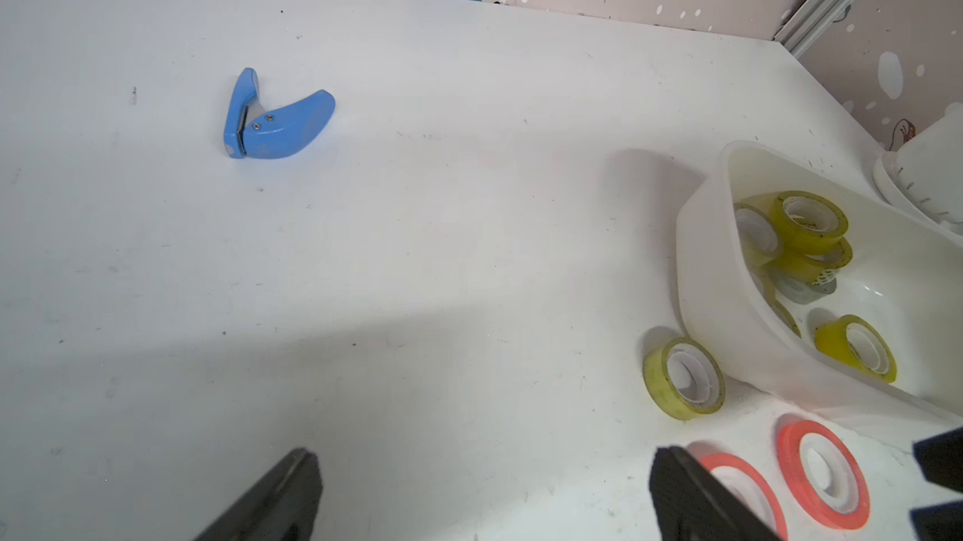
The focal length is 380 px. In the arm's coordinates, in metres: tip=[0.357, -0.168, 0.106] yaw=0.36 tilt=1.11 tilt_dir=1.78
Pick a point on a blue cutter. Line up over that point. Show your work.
Blue cutter: at (267, 137)
Going straight down, the gripper lands at: (426, 493)
Offset right in the image ≈ -0.110 m
Offset up in the image ≈ 0.161 m
Image right, in the arm's axes = (cos(yaw), sin(yaw)) = (cos(0.36), sin(0.36)) = (0.936, 0.352)
Image up, in the arm's axes = (-sin(yaw), cos(yaw)) = (-0.352, 0.936)
Move = offset right × image right + offset up × image up = -0.110 × (0.936, 0.352) + 0.161 × (-0.352, 0.936) = (-0.160, 0.112) m
Target = tip + move = (0.357, -0.168) + (-0.160, 0.112) = (0.197, -0.056) m
Length of the move = √((-0.160)² + 0.112²) = 0.195 m
Already lined up (within 0.02 m)? 0.195 ≥ 0.02, so no
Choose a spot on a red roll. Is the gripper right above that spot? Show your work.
Red roll: at (840, 504)
Going straight down, the gripper lands at: (426, 493)
Offset right in the image ≈ 0.242 m
Offset up in the image ≈ -0.002 m
Image right, in the arm's axes = (cos(yaw), sin(yaw)) = (cos(0.36), sin(0.36)) = (0.936, 0.352)
Image up, in the arm's axes = (-sin(yaw), cos(yaw)) = (-0.352, 0.936)
Move = offset right × image right + offset up × image up = 0.242 × (0.936, 0.352) + (-0.002) × (-0.352, 0.936) = (0.227, 0.083) m
Target = tip + move = (0.357, -0.168) + (0.227, 0.083) = (0.584, -0.085) m
Length of the move = √(0.227² + 0.083²) = 0.242 m
Lined up (within 0.02 m)? 0.242 ≥ 0.02, so no
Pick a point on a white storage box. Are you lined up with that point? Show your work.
White storage box: at (915, 283)
Going straight down, the gripper lands at: (426, 493)
Offset right in the image ≈ 0.393 m
Offset up in the image ≈ 0.144 m
Image right, in the arm's axes = (cos(yaw), sin(yaw)) = (cos(0.36), sin(0.36)) = (0.936, 0.352)
Image up, in the arm's axes = (-sin(yaw), cos(yaw)) = (-0.352, 0.936)
Move = offset right × image right + offset up × image up = 0.393 × (0.936, 0.352) + 0.144 × (-0.352, 0.936) = (0.317, 0.273) m
Target = tip + move = (0.357, -0.168) + (0.317, 0.273) = (0.674, 0.105) m
Length of the move = √(0.317² + 0.273²) = 0.418 m
Lined up (within 0.02 m)? 0.418 ≥ 0.02, so no
